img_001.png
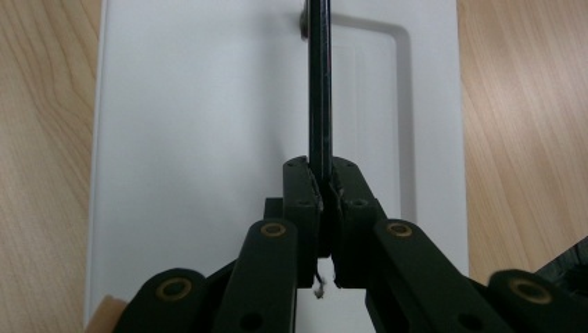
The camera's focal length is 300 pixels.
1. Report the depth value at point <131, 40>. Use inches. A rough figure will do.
Point <131, 40> has a depth from the camera of 6in.
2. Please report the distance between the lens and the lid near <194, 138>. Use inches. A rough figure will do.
The lid near <194, 138> is at a depth of 6in.
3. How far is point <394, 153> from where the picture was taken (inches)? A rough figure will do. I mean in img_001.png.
The distance between the lens and point <394, 153> is 7in.
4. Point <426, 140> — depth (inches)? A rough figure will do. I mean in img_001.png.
Point <426, 140> sits 7in from the camera.
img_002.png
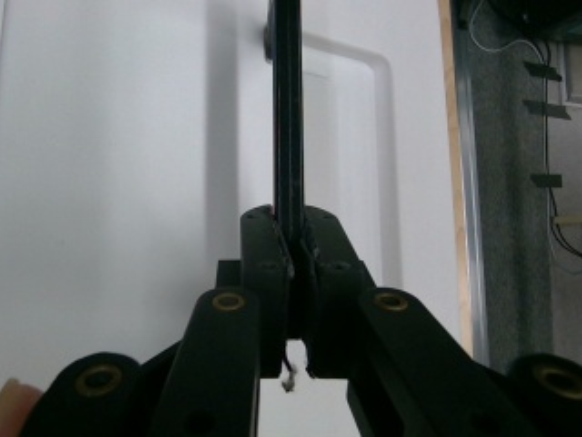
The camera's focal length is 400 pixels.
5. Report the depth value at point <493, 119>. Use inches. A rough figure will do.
Seen from the camera, point <493, 119> lies at a depth of 53in.
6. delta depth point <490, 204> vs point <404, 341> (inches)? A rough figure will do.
Seen from the camera, point <490, 204> lies further off than point <404, 341> by about 50in.
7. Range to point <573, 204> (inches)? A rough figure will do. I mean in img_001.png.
In camera coordinates, point <573, 204> has a depth of 9in.
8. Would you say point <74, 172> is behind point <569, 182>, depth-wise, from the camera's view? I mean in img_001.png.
No.
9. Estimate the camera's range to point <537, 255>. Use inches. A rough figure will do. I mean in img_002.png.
Point <537, 255> sits 55in from the camera.
